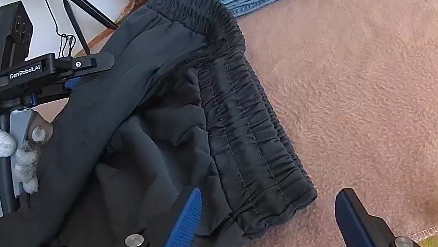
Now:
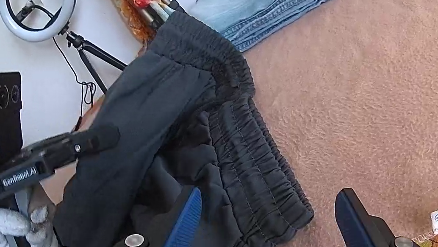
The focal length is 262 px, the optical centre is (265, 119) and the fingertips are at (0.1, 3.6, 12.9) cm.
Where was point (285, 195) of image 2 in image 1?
[286, 169]
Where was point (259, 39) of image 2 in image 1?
[261, 5]
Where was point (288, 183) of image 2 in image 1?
[288, 156]
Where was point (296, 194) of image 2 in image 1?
[299, 169]
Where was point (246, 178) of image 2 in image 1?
[239, 146]
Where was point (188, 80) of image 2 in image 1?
[178, 37]
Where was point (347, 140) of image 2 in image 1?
[355, 118]
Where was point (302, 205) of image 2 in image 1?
[306, 182]
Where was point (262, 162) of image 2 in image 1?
[259, 130]
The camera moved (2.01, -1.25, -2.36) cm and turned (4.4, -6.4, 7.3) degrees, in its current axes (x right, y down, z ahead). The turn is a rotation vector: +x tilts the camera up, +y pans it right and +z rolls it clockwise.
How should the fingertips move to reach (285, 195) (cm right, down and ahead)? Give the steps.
Match in image 1: (286, 169)
Lens distortion: small
Corrected for the turn = (286, 169) rotated by (-4.4, 6.4, -7.3) degrees = (324, 186)
Disparity in x = 324 − 285 = 39 px
Pixels from centre = 324 − 265 = 59 px
Depth = (focal length × move right − pixels from centre × move ahead) / disparity = (262 × 2.01 − 59 × (-2.36)) / 39 = (526.62 − (-139.24)) / 39 = 665.86 / 39 = 17.1 cm
Right of the camera ≈ 1.4 cm
Down from the camera ≈ 5.1 cm
From the fingertips = (right, down, depth) − fingertips = (1.4, 5.1, 17.1) − (0.1, 3.6, 12.9) = (1.3, 1.5, 4.2) cm
Would closing now pinch that exact spot? no
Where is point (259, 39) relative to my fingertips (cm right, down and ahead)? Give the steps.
Match in image 1: (261, 5)
Lens distortion: too large to triangulate
Depth ≈ 33.8 cm
Right of the camera ≈ -0.7 cm
Down from the camera ≈ -10.7 cm
From the fingertips = (right, down, depth) − fingertips = (-0.7, -10.7, 33.8) − (0.1, 3.6, 12.9) = (-0.8, -14.3, 20.9) cm
Would closing now pinch that exact spot? no
